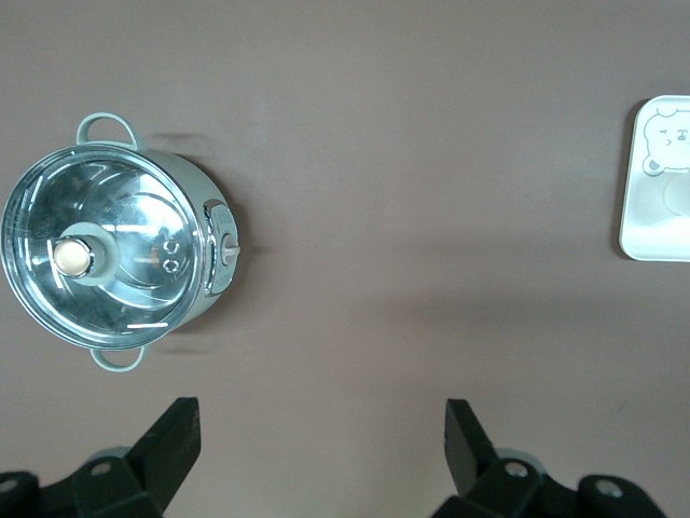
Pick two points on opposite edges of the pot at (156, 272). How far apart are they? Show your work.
Actual size: about 26.4 cm
Edges: (33, 315), (196, 167)
Size in the image = sqrt((196 - 33)^2 + (315 - 167)^2) = 220 px
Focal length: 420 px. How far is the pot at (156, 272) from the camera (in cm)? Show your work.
Distance = focal length * actual size / size in the image = 420 * 26.4 / 220 = 50.4 cm
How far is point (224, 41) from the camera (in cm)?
56.9
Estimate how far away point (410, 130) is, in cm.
57.9
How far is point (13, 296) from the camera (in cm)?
63.7
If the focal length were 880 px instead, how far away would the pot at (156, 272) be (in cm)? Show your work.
Distance = focal length * actual size / size in the image = 880 * 26.4 / 220 = 105.6 cm
